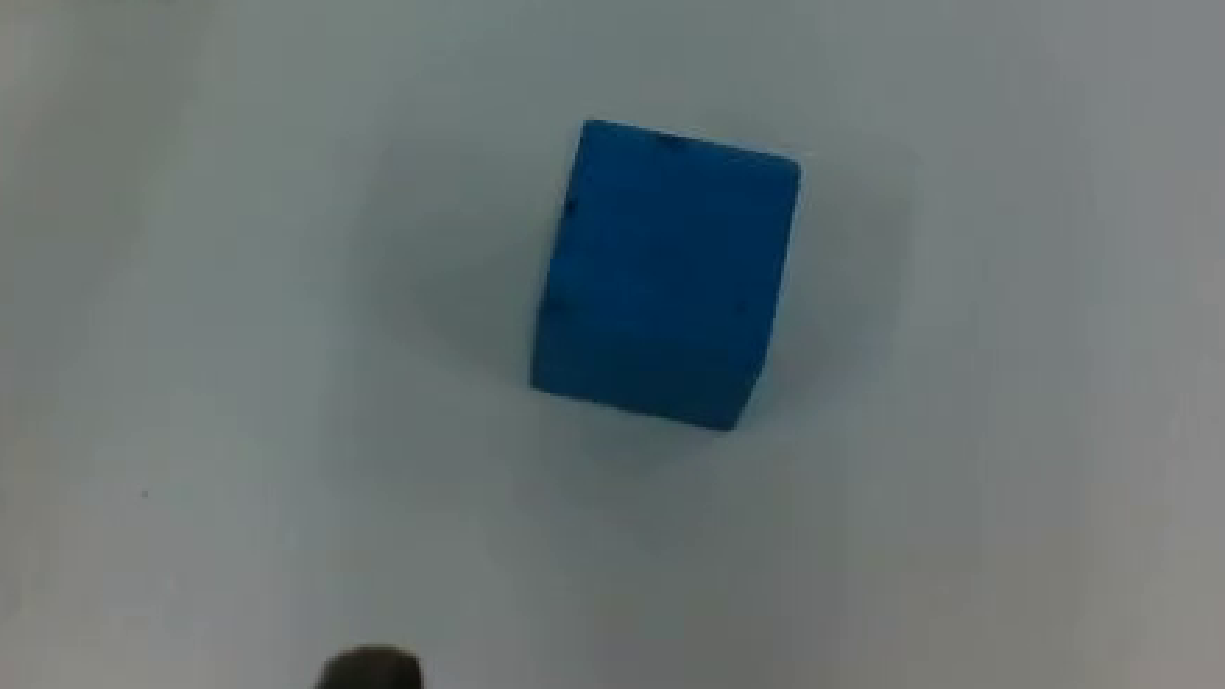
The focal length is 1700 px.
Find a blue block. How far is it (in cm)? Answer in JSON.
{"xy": [671, 274], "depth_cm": 36.6}
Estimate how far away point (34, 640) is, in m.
0.39
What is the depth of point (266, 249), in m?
0.42
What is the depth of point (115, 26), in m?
0.45
